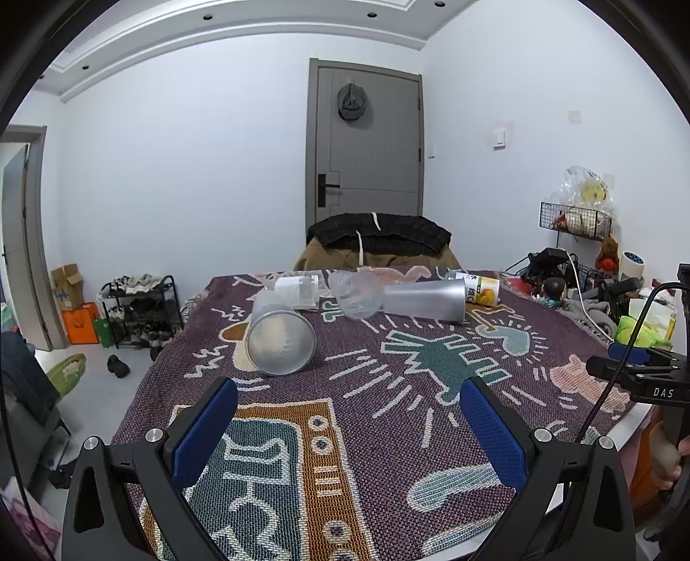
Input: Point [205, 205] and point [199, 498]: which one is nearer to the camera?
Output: point [199, 498]
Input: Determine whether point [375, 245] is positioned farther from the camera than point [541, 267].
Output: yes
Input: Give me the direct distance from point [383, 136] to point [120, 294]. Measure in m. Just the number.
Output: 2.22
